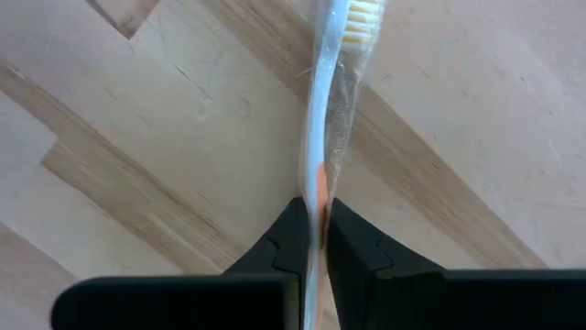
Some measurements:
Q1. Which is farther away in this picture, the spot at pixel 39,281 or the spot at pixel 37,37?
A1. the spot at pixel 39,281

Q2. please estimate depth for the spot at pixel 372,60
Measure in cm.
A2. 10.0 cm

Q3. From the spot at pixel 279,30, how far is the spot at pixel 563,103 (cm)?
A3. 10.6 cm

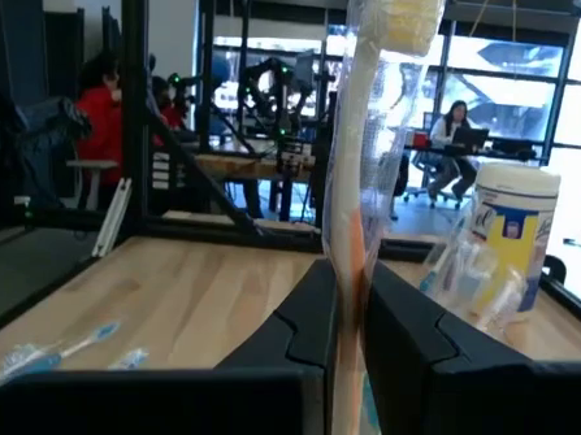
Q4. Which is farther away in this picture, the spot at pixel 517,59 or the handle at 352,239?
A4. the spot at pixel 517,59

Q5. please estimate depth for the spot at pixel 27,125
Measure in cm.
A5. 78.5 cm

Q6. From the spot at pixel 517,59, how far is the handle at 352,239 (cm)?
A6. 491.8 cm

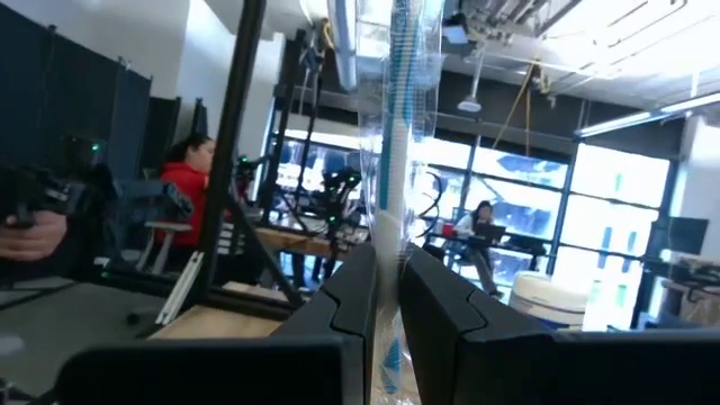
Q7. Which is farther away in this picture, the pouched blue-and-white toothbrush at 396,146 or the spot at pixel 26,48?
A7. the spot at pixel 26,48

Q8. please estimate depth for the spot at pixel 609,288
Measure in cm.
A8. 430.3 cm

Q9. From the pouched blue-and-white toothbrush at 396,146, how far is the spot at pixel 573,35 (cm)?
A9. 427.8 cm

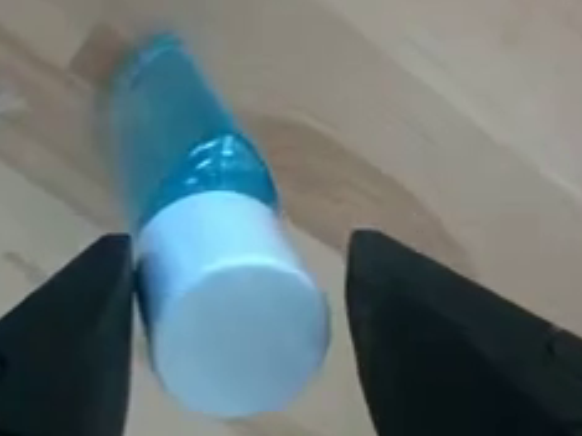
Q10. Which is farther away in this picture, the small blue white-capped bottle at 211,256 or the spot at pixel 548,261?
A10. the spot at pixel 548,261

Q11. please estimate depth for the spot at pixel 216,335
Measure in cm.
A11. 9.6 cm

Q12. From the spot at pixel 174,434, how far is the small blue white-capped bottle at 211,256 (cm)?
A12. 13.6 cm

